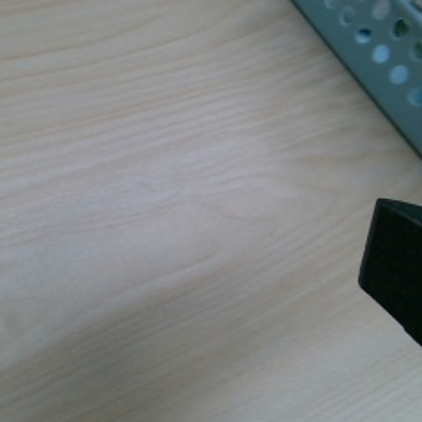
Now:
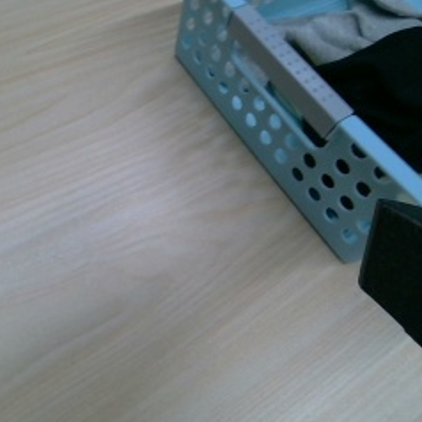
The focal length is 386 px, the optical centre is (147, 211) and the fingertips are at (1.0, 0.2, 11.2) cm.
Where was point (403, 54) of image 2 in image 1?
out of view
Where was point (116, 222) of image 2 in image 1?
[211, 154]
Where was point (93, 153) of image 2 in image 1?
[187, 78]
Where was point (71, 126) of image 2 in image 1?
[164, 48]
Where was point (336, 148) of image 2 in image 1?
out of view
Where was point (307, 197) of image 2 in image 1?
out of view
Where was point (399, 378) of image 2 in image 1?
out of view
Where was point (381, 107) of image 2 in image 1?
out of view
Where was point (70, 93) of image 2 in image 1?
[163, 14]
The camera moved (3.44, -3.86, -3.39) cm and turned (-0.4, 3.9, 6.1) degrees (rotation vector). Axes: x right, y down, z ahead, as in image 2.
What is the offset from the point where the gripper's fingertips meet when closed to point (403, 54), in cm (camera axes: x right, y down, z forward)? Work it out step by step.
Match in image 1: out of view, so can't triangulate
Depth: about 22.0 cm
Right of the camera: about 14.8 cm
Down from the camera: about -9.1 cm
Offset = (right, down, depth) - fingertips = (14.8, -9.1, 22.0) - (1.0, 0.2, 11.2) = (13.8, -9.3, 10.8) cm
Between the fingers? no
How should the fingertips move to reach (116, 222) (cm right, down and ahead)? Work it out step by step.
Match in image 1: (211, 154)
Lens distortion: small
Without the rotation = (211, 154) rotated by (0.4, -3.9, -6.1) degrees = (178, 147)
Shift in y = 147 - 222 = -75 px
Pixels from centre = 147 - 211 = -64 px
Depth = (focal length * move down - pixels from centre * move ahead) / shift = (386 * (-3.86) - (-64) * (-3.39)) / (-75) = (-1489.96 - 216.96) / (-75) = -1706.92 / (-75) = 22.8 cm
Right of the camera = (x - centre x) * depth / focal length = (116 - 147) * 22.8 / 386 = -1.8 cm
Down from the camera = (y - centre y) * depth / focal length = (222 - 211) * 22.8 / 386 = 0.6 cm
Offset = (right, down, depth) - fingertips = (-1.8, 0.6, 22.8) - (1.0, 0.2, 11.2) = (-2.8, 0.4, 11.6) cm
Between the fingers? no
